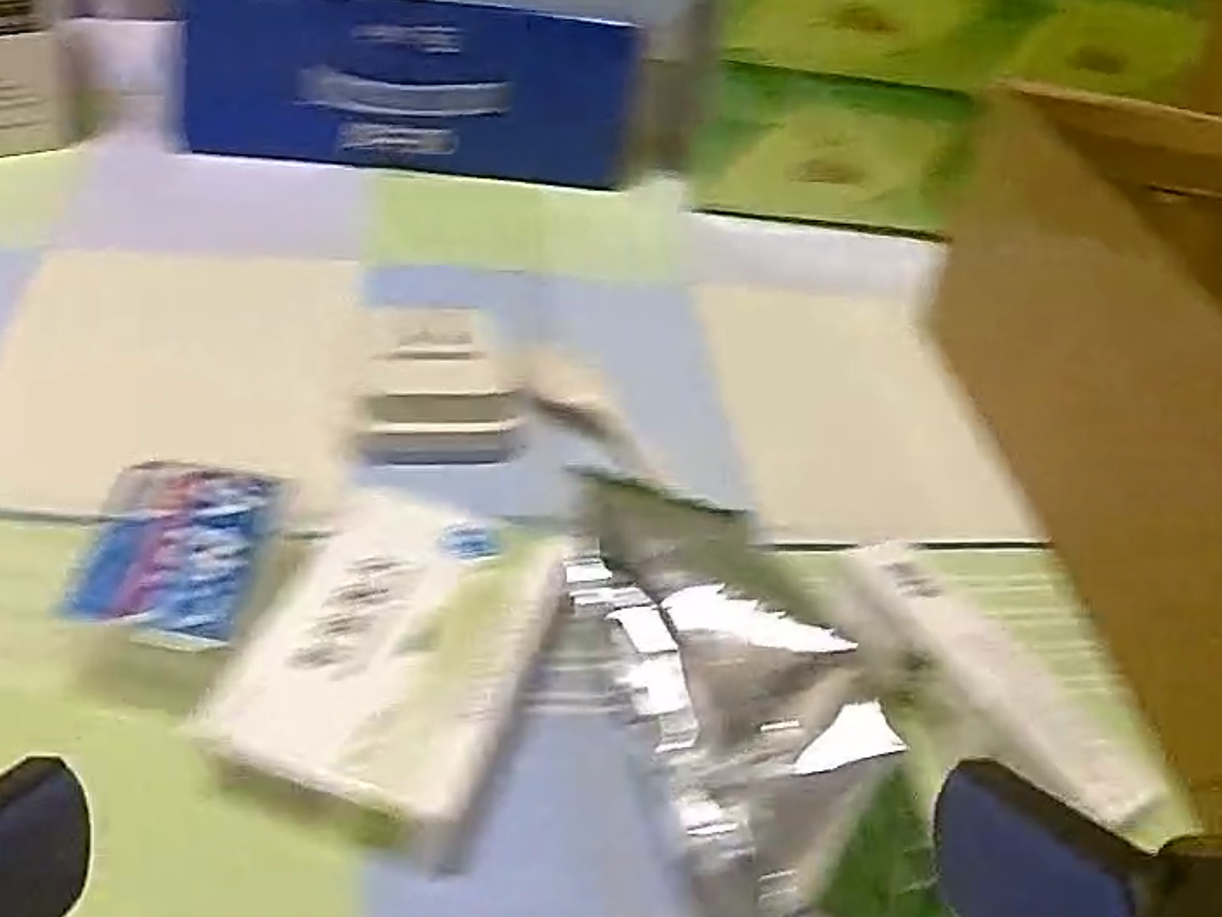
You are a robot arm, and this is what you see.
Query: If a hook dragged the blue packet at (177, 555) horizontally until it lined up with the picture's centre, would it move left or right?
(A) right (B) left
Result: A
Query: Which of the silver foil pouch at (742, 720) or the blue packet at (177, 555) would a right-to-left scan of the image pass over first?
(A) the silver foil pouch (B) the blue packet
Result: A
